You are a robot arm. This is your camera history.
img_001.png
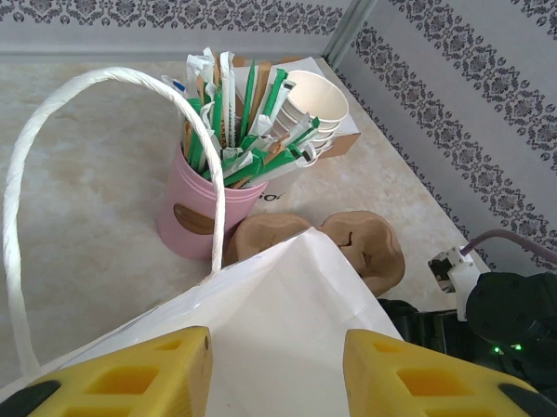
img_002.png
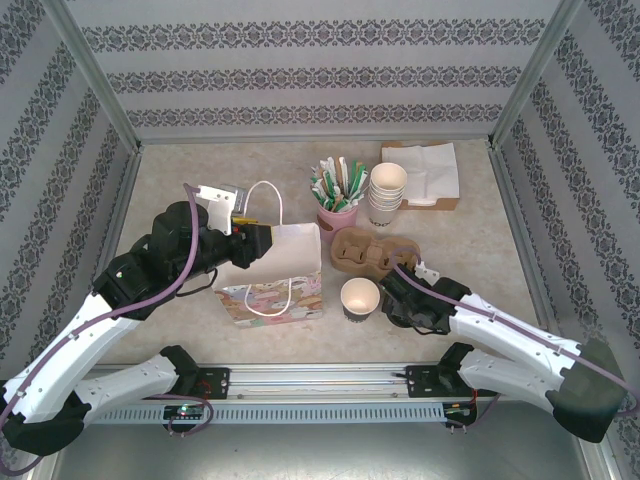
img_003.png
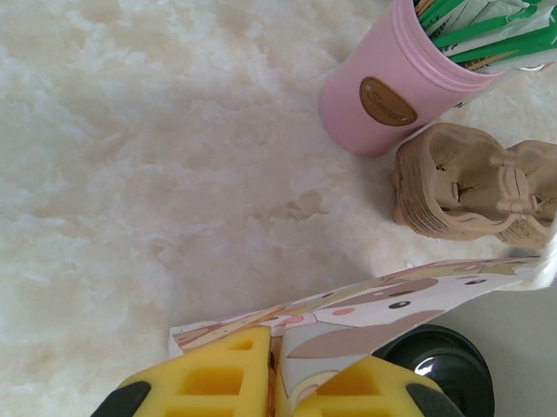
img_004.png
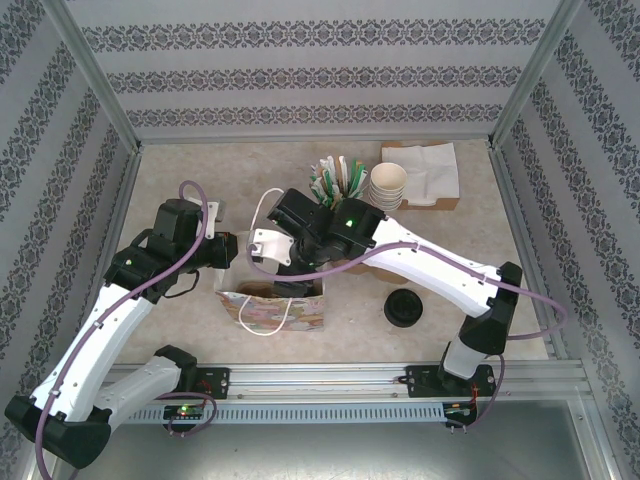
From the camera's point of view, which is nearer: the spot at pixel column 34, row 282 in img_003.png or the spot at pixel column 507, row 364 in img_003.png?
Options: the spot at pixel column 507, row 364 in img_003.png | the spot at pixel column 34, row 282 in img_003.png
the spot at pixel column 507, row 364 in img_003.png
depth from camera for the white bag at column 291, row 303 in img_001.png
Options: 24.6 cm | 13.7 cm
24.6 cm
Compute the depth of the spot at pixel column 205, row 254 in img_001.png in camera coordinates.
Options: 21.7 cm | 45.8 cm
45.8 cm
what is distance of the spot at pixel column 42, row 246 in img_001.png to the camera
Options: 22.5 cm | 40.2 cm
40.2 cm
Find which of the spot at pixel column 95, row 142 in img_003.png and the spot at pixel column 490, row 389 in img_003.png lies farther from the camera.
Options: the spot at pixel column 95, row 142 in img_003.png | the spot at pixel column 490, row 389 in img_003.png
the spot at pixel column 95, row 142 in img_003.png
